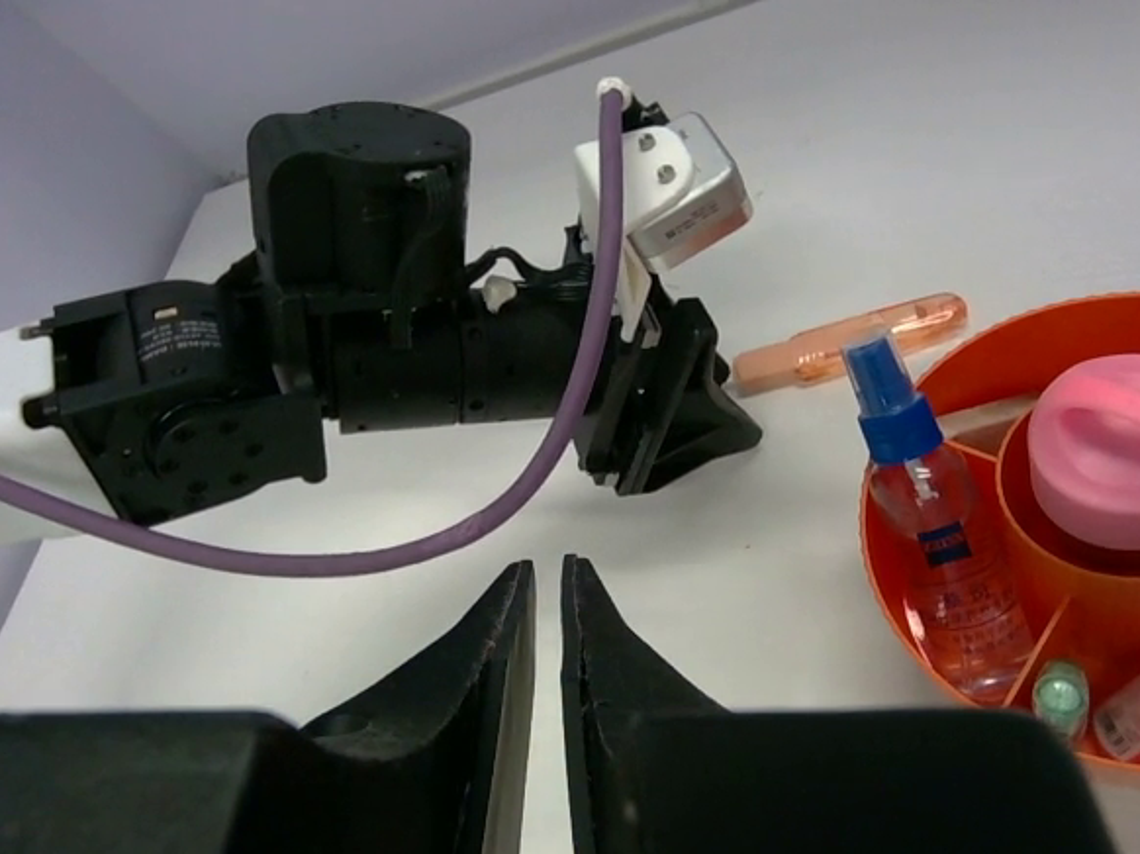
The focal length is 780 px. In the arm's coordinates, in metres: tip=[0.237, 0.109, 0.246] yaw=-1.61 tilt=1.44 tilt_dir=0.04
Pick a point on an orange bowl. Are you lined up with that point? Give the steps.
Orange bowl: pixel (1072, 333)
Going straight down, the gripper lands at: (839, 766)
Gap right in the picture ≈ 0.120 m
Gap up in the picture ≈ 0.112 m
Picture right, in the arm's axes = (cos(yaw), sin(yaw)) = (cos(-1.61), sin(-1.61)) = (-0.039, -0.999)
Picture up, in the arm's axes = (-sin(yaw), cos(yaw)) = (0.999, -0.039)
Move = gap right × picture right + gap up × picture up = 0.120 × (-0.039, -0.999) + 0.112 × (0.999, -0.039) = (0.107, -0.124) m
Goal = tip + move = (0.237, 0.109) + (0.107, -0.124) = (0.344, -0.015) m
Distance to move = √(0.107² + (-0.124)²) = 0.164 m
Lined up (within 0.02 m)? 0.164 ≥ 0.02, so no
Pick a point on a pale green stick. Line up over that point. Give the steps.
Pale green stick: pixel (1058, 690)
Going straight down, the gripper lands at: (839, 766)
Gap right in the picture ≈ 0.082 m
Gap up in the picture ≈ -0.006 m, ignoring height (the point only appears above the landing spot because of the viewpoint)
Picture right, in the arm's axes = (cos(yaw), sin(yaw)) = (cos(-1.61), sin(-1.61)) = (-0.039, -0.999)
Picture up, in the arm's axes = (-sin(yaw), cos(yaw)) = (0.999, -0.039)
Move = gap right × picture right + gap up × picture up = 0.082 × (-0.039, -0.999) + (-0.006) × (0.999, -0.039) = (-0.009, -0.082) m
Goal = tip + move = (0.237, 0.109) + (-0.009, -0.082) = (0.228, 0.027) m
Distance to move = √((-0.009)² + (-0.082)²) = 0.082 m
Lined up before moving (within 0.02 m)? 0.082 ≥ 0.02, so no
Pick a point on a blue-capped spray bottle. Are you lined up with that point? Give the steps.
Blue-capped spray bottle: pixel (935, 549)
Going straight down, the gripper lands at: (839, 766)
Gap right in the picture ≈ 0.061 m
Gap up in the picture ≈ 0.045 m
Picture right, in the arm's axes = (cos(yaw), sin(yaw)) = (cos(-1.61), sin(-1.61)) = (-0.039, -0.999)
Picture up, in the arm's axes = (-sin(yaw), cos(yaw)) = (0.999, -0.039)
Move = gap right × picture right + gap up × picture up = 0.061 × (-0.039, -0.999) + 0.045 × (0.999, -0.039) = (0.043, -0.063) m
Goal = tip + move = (0.237, 0.109) + (0.043, -0.063) = (0.280, 0.046) m
Distance to move = √(0.043² + (-0.063)²) = 0.076 m
Lined up (within 0.02 m)? 0.076 ≥ 0.02, so no
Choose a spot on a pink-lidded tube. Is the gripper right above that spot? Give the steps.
Pink-lidded tube: pixel (1121, 447)
Going straight down, the gripper lands at: (839, 766)
Gap right in the picture ≈ 0.108 m
Gap up in the picture ≈ 0.033 m
Picture right, in the arm's axes = (cos(yaw), sin(yaw)) = (cos(-1.61), sin(-1.61)) = (-0.039, -0.999)
Picture up, in the arm's axes = (-sin(yaw), cos(yaw)) = (0.999, -0.039)
Move = gap right × picture right + gap up × picture up = 0.108 × (-0.039, -0.999) + 0.033 × (0.999, -0.039) = (0.029, -0.109) m
Goal = tip + move = (0.237, 0.109) + (0.029, -0.109) = (0.266, 0.000) m
Distance to move = √(0.029² + (-0.109)²) = 0.113 m
Lined up (within 0.02 m)? 0.113 ≥ 0.02, so no
